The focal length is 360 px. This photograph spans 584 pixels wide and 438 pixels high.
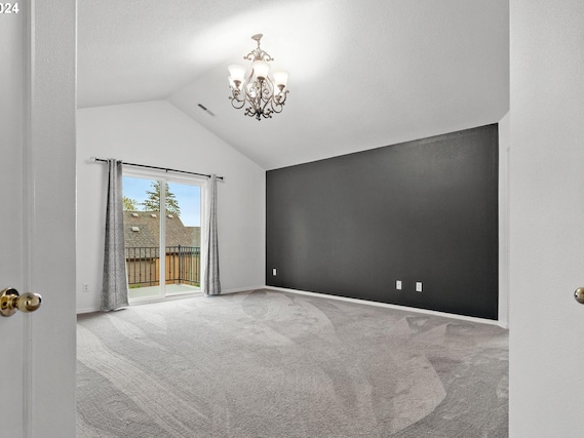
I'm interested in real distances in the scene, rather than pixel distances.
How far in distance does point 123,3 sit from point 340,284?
15.7ft

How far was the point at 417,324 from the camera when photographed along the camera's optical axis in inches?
171

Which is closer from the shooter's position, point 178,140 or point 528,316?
point 528,316

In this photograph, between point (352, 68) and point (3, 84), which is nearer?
point (3, 84)

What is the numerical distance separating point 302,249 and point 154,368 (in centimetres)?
400

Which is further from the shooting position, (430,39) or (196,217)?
(196,217)

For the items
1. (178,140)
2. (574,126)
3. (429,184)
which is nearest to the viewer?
(574,126)

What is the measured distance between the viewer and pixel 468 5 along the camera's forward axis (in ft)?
10.1

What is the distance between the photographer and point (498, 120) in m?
4.33

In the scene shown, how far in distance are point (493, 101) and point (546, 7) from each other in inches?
123

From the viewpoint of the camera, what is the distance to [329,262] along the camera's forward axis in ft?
20.6

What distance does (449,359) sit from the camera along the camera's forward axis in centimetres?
312

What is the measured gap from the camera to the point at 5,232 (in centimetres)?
93

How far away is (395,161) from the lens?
5.44m

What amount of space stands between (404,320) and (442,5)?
136 inches

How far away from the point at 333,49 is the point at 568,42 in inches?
122

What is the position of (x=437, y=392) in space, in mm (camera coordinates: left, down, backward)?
(-998, 1186, -2466)

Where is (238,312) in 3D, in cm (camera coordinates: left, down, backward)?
(74, 131, -511)

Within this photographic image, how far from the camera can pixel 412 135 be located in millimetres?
5166

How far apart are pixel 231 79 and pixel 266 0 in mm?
875

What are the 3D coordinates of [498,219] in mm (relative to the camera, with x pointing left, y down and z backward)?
(-2492, 0, -4335)

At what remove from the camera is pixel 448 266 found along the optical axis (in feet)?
15.8

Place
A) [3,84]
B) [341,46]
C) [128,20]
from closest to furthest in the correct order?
1. [3,84]
2. [128,20]
3. [341,46]
